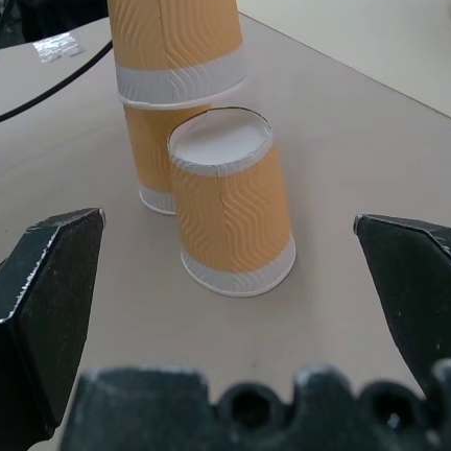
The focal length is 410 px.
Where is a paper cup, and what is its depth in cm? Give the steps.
Location: (237, 239)
Opposite edges: (219, 109), (244, 295)
Apparent size = √((244 − 219)² + (295 − 109)²) = 188 px
True size ≈ 10.2 cm
Distance = focal length × true size ÷ apparent size = 410 × 10.2 ÷ 188 = 22.2 cm
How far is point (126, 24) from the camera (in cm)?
19.5
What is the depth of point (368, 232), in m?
0.097
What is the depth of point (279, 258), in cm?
22.2
